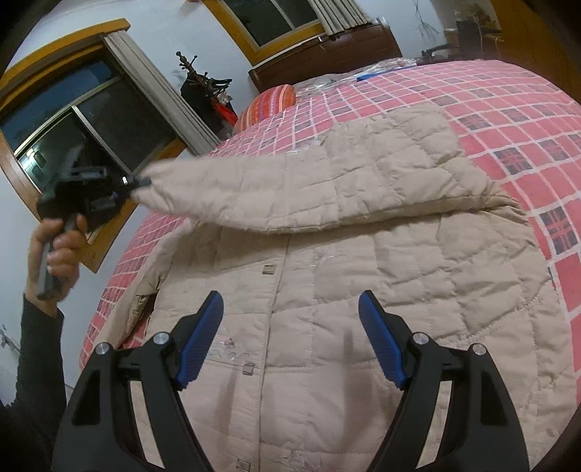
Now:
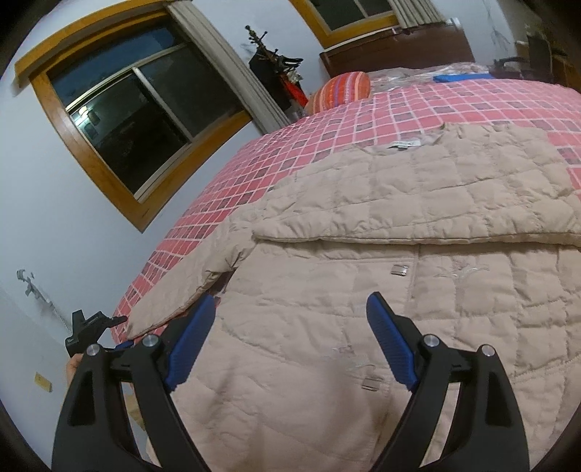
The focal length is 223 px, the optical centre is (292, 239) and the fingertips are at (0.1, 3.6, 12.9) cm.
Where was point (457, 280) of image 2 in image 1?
[314, 270]
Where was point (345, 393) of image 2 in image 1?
[230, 379]
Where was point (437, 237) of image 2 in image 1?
[290, 227]
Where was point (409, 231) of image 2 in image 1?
[266, 224]
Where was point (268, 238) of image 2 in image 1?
[177, 259]
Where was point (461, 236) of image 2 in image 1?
[311, 224]
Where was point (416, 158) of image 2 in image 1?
[287, 162]
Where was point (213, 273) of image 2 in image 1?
[141, 297]
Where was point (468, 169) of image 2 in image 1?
[340, 163]
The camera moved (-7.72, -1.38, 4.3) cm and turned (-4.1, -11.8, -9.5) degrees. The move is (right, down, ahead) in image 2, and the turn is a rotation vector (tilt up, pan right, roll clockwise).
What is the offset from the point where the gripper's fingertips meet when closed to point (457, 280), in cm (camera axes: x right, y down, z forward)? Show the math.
Same point in image 1: (314, 270)
Lens distortion: too large to triangulate
Estimated depth ≈ 14.1 cm
Right of the camera ≈ 13.3 cm
Down from the camera ≈ 3.3 cm
From the fingertips = (right, down, depth) − fingertips = (13.3, 3.3, 14.1) − (0.1, 3.6, 12.9) = (13.2, -0.3, 1.2) cm
Is that point where the fingertips would close? no
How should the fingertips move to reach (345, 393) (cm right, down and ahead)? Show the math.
Same point in image 1: (230, 379)
Lens distortion: too large to triangulate
Estimated depth ≈ 13.3 cm
Right of the camera ≈ 3.9 cm
Down from the camera ≈ 11.5 cm
From the fingertips = (right, down, depth) − fingertips = (3.9, 11.5, 13.3) − (0.1, 3.6, 12.9) = (3.8, 7.9, 0.4) cm
Is that point where the fingertips would close? no
